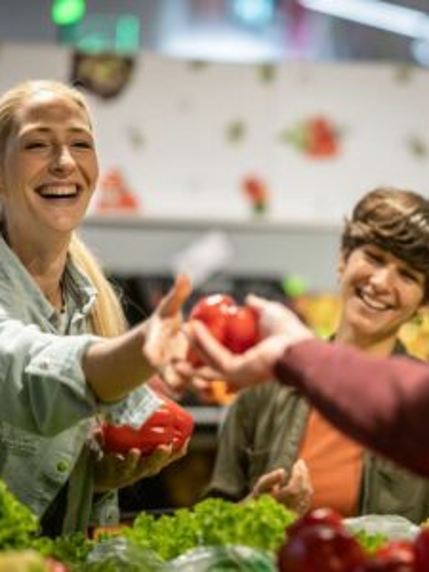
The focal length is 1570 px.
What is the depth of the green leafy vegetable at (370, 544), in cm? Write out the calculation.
Edges: (357, 532), (373, 552)
Real span ≈ 4.6 cm
Span in the image = sqrt((373 - 357)^2 + (552 - 532)^2) = 26 px
Distance = focal length * real span / span in the image = 1570 * 4.6 / 26 = 277.8 cm
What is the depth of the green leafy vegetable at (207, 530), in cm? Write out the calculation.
Edges: (123, 530), (288, 524)
Real span ≈ 28.7 cm
Span in the image = sqrt((288 - 123)^2 + (530 - 524)^2) = 165 px
Distance = focal length * real span / span in the image = 1570 * 28.7 / 165 = 273.1 cm
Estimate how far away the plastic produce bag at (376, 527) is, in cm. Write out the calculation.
Edges: (347, 527), (419, 528)
Real span ≈ 13.6 cm
Span in the image = sqrt((419 - 347)^2 + (528 - 527)^2) = 72 px
Distance = focal length * real span / span in the image = 1570 * 13.6 / 72 = 296.6 cm
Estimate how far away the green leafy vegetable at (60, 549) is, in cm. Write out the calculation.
Edges: (33, 543), (93, 539)
Real span ≈ 10.0 cm
Span in the image = sqrt((93 - 33)^2 + (543 - 539)^2) = 60 px
Distance = focal length * real span / span in the image = 1570 * 10.0 / 60 = 261.7 cm
